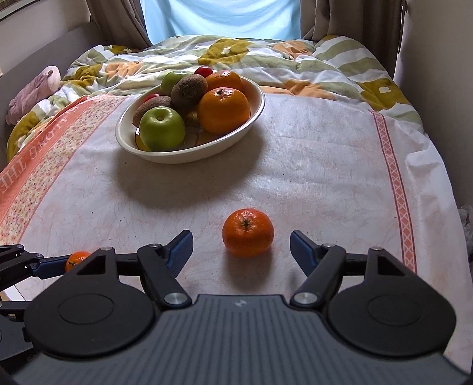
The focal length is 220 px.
Please tell me the depth of the mandarin at pixel (x=248, y=230) as seen from the camera. No need to be exact. Reply in plain English.
The mandarin at pixel (x=248, y=230) has a depth from the camera of 15 centimeters.
How wide does the hand have to open to take the mandarin at pixel (x=248, y=230)? No need to be exact. Reply in plain English.
Edge to edge, the mandarin at pixel (x=248, y=230) spans 4 centimeters.
The bowl or the light blue sheet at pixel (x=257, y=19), which one's closer? Reply in plain English.
Checking the light blue sheet against the bowl, the one with less depth is the bowl.
